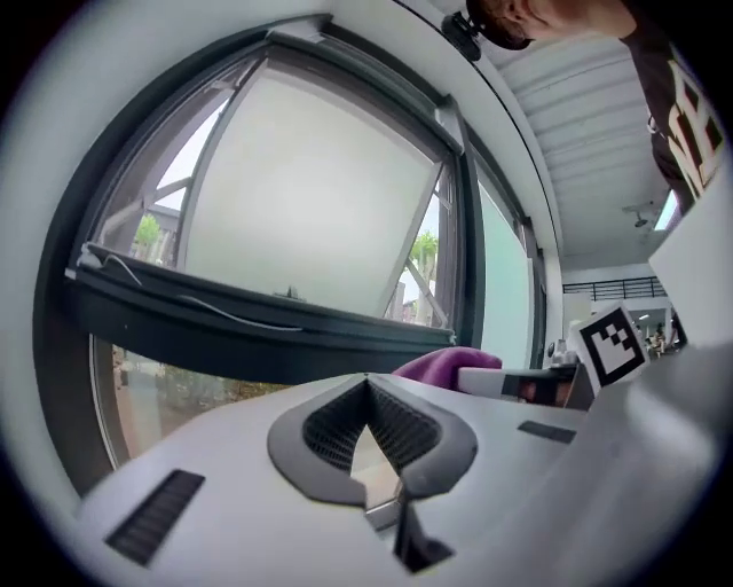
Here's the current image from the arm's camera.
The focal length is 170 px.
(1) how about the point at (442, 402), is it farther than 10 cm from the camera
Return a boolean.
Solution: False
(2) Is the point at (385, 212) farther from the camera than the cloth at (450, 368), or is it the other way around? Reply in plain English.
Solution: The point at (385, 212) is the farther one.
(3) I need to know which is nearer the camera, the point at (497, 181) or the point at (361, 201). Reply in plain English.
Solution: The nearer one is the point at (361, 201).
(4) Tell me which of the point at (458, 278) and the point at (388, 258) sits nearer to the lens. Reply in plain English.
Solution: The point at (458, 278), it seems.
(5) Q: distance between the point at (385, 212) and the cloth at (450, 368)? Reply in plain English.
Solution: Roughly 60 cm in a straight line.
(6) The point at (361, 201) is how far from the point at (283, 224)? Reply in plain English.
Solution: Somewhere around 28 cm.
